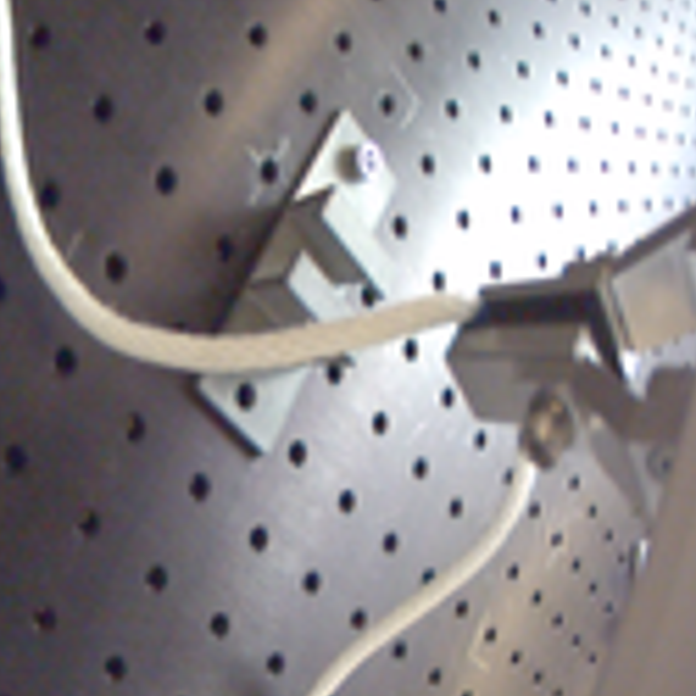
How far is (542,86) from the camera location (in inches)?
10.52

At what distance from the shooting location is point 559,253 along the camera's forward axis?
10.81 inches

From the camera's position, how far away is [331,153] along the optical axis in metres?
0.192

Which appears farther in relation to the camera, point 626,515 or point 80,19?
point 626,515

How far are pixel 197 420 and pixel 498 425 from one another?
0.135 m

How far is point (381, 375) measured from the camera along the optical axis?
0.689 ft

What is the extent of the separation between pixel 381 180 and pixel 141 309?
9.1cm

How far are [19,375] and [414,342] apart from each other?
0.455ft

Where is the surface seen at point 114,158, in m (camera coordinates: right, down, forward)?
(-0.066, -0.040, 0.153)

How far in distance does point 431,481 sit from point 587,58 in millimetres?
202

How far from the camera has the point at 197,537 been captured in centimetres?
17.0

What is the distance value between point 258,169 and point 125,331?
0.230ft

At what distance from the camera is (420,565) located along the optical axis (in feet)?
0.732

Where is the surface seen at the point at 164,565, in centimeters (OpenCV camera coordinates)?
(-5.5, 4.9, 16.4)

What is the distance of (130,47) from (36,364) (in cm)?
7.3

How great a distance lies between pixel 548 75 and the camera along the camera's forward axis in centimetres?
27.0

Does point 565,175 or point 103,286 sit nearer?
point 103,286

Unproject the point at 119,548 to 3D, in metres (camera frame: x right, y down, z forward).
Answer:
(-0.066, 0.043, 0.156)

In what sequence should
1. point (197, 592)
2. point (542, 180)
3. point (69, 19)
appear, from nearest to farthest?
1. point (69, 19)
2. point (197, 592)
3. point (542, 180)

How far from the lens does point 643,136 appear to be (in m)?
0.336

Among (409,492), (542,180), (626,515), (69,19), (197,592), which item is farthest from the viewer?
(626,515)

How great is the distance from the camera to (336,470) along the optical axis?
0.199 metres

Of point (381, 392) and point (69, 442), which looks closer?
point (69, 442)
